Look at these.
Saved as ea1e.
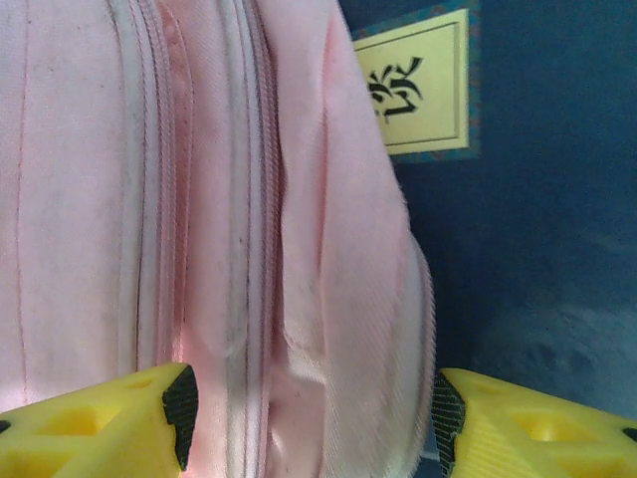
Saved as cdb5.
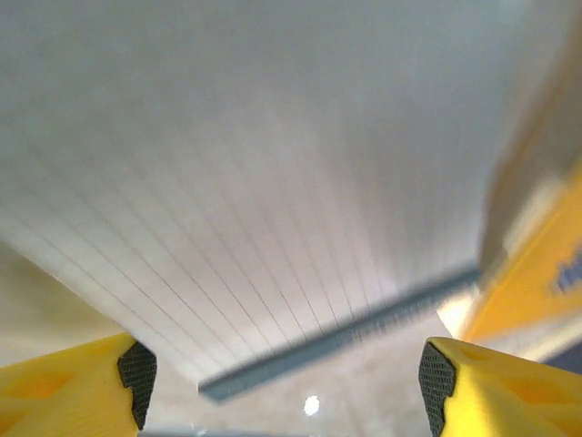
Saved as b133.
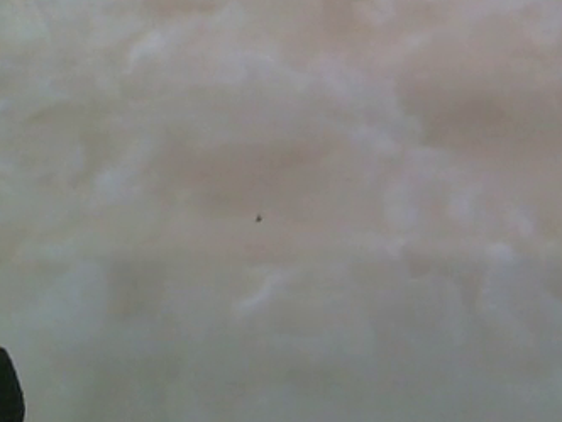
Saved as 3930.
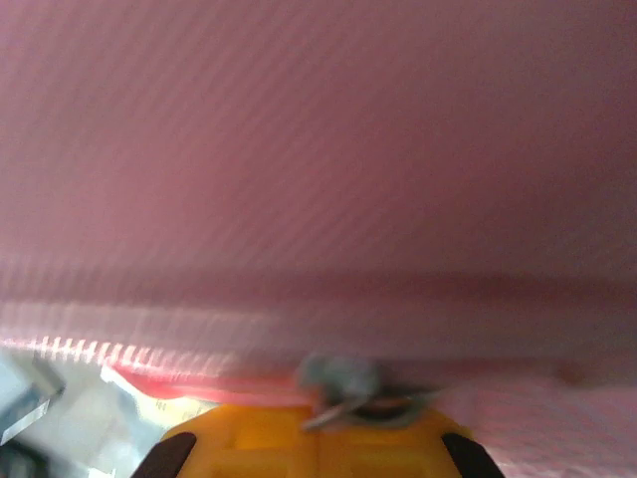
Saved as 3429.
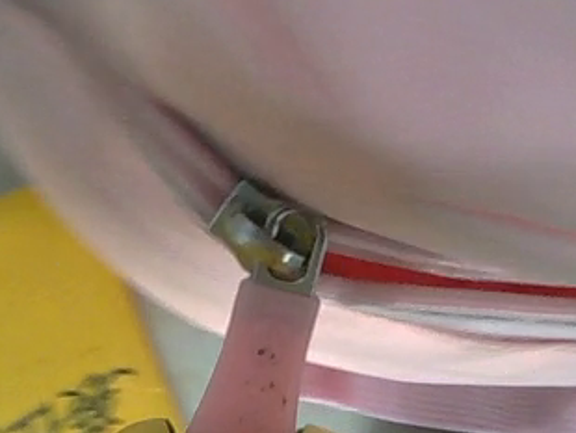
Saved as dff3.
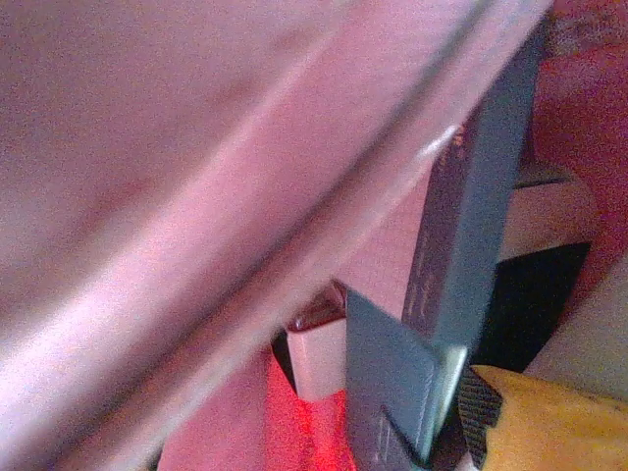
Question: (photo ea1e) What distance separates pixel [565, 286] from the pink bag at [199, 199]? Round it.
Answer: ~0.09 m.

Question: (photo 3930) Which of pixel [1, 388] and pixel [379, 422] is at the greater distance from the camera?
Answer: Pixel [1, 388].

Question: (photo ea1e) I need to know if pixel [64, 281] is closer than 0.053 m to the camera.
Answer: No.

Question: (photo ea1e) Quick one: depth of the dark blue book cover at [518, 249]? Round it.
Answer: ~0.09 m.

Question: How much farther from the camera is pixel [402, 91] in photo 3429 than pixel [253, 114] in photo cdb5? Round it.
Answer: 0.06 m.

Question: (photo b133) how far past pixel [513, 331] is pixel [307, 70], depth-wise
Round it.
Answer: ~0.06 m.

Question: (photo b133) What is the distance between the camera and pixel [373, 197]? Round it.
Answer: ~0.19 m.

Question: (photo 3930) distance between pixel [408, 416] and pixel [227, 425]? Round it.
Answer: ~0.03 m.

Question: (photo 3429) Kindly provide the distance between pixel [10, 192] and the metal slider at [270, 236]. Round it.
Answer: ~0.09 m.

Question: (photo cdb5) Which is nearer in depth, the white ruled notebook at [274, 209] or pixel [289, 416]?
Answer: The white ruled notebook at [274, 209].

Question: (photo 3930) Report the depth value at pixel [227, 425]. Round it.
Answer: ~0.07 m.

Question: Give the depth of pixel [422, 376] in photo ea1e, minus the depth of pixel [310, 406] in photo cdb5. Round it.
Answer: -0.09 m.

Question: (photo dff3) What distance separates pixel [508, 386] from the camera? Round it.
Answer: ~0.08 m.

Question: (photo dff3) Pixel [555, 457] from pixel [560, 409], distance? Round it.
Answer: ~0.01 m.

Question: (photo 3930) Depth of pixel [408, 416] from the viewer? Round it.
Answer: ~0.07 m.

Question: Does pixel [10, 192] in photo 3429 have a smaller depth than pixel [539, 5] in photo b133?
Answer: Yes.

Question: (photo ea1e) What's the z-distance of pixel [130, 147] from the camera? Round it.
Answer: ~0.10 m.

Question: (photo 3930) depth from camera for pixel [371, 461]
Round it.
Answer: ~0.06 m.

